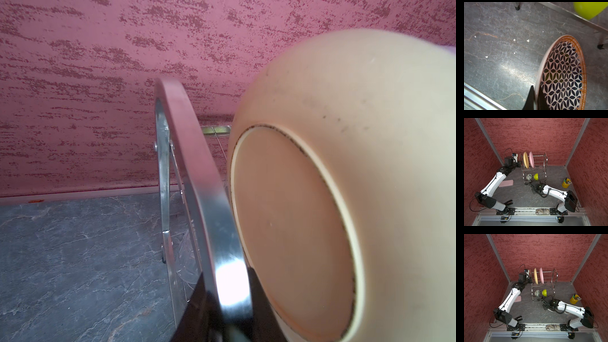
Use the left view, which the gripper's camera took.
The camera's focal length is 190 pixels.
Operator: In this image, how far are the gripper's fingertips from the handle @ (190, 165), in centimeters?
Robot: 5.7 cm.
